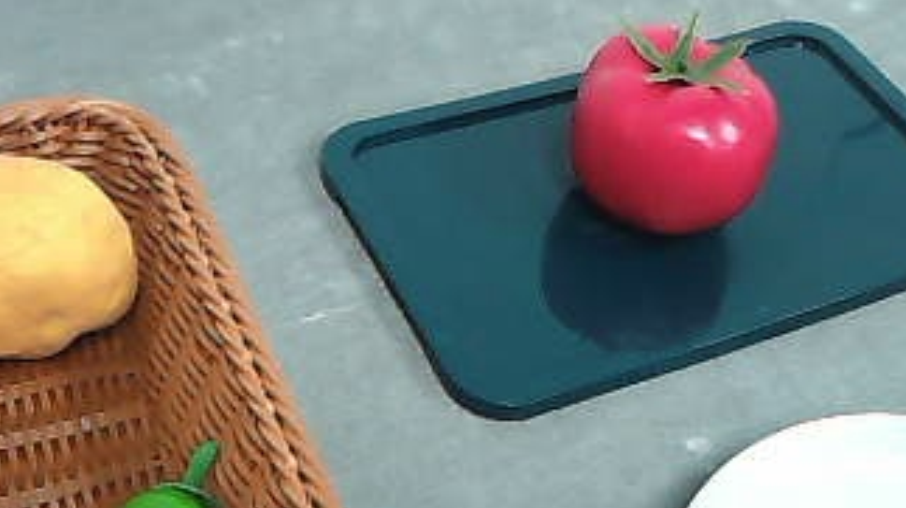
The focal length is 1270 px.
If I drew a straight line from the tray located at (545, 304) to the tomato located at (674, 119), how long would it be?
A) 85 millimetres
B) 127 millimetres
A)
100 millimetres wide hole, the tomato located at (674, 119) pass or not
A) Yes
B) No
A)
